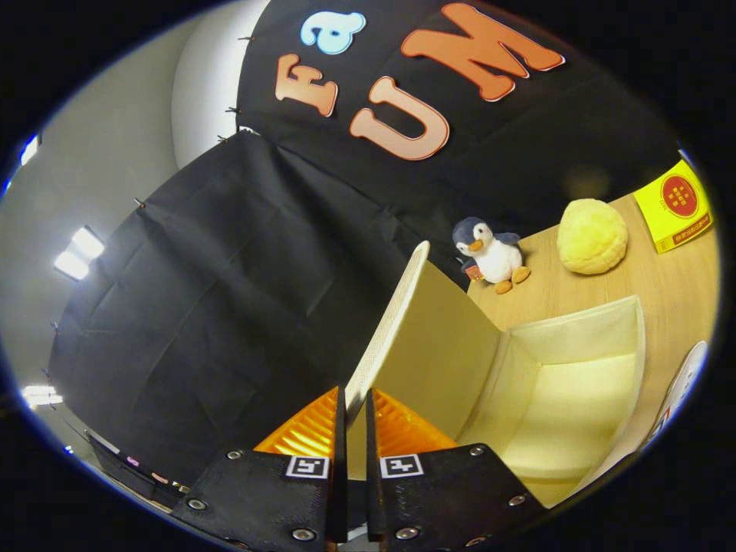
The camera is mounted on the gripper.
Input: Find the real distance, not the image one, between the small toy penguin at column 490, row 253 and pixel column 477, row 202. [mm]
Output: 320
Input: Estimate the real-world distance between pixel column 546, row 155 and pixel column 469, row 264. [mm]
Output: 452
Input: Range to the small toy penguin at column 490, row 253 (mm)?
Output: 585
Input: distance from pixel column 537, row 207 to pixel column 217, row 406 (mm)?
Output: 1392
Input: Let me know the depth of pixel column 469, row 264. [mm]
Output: 700
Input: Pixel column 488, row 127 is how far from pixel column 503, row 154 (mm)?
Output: 102
